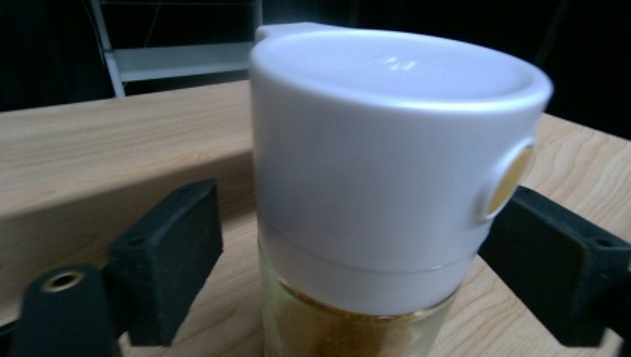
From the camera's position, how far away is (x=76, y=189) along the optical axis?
30.2 cm

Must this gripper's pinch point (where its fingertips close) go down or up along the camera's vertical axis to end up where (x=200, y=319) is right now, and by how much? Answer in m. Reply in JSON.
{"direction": "down", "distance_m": 0.082}

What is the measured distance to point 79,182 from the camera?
1.024 ft

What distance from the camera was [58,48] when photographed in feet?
3.564

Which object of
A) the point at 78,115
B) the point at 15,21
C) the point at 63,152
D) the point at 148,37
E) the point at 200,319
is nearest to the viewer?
the point at 200,319

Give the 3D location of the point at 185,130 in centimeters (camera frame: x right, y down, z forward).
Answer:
(-16.5, -6.2, 41.1)

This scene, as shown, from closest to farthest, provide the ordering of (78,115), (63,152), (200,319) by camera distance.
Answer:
1. (200,319)
2. (63,152)
3. (78,115)

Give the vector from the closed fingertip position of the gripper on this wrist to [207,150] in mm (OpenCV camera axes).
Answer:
(-134, -40, 260)

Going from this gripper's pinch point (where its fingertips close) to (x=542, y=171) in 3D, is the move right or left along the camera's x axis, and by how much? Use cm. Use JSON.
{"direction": "right", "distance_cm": 20.3}

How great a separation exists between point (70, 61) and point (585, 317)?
57.76 inches

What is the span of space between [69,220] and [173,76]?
1192 millimetres

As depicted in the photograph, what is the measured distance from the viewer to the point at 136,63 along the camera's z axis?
3.844ft

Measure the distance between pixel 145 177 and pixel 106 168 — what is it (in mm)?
46

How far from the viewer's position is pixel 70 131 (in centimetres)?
38.7

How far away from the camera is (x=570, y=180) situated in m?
0.289

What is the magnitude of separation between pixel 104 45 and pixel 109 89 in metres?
0.177

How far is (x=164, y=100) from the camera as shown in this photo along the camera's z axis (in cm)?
47.4

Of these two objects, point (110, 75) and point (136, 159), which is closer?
point (136, 159)

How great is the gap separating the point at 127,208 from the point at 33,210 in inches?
2.97

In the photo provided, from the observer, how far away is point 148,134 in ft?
1.296

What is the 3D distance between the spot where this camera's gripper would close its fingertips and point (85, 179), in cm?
31.0

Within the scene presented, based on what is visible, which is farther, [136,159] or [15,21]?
[15,21]

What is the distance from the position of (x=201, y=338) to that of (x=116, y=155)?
251mm

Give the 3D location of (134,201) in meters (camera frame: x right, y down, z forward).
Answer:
(-0.166, 0.021, 0.295)

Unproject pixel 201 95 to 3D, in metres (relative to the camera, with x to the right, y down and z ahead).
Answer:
(-0.175, -0.129, 0.498)

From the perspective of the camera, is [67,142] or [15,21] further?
[15,21]

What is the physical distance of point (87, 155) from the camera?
0.350m
